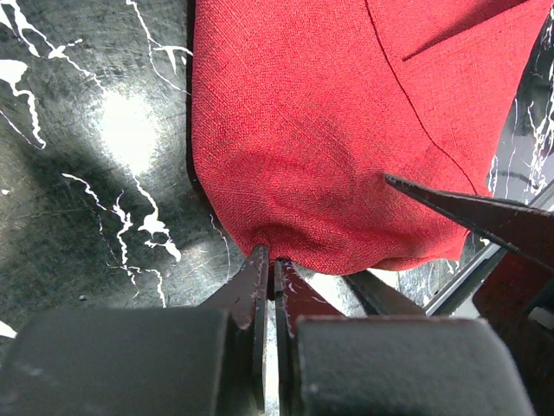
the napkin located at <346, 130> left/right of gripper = Right
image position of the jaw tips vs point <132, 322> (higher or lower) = Higher
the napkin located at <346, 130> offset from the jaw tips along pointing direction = 7 cm
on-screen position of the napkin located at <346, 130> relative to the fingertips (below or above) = Above
